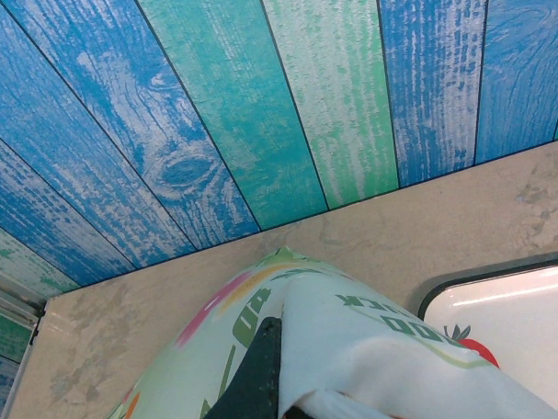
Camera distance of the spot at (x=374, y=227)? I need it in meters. 0.414 m
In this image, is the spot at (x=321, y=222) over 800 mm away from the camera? no
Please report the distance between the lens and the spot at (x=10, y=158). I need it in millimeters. 368 mm
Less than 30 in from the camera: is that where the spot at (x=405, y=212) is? yes
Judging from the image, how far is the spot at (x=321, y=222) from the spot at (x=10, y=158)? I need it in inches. 13.6 in
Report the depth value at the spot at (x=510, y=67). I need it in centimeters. 36.1 cm
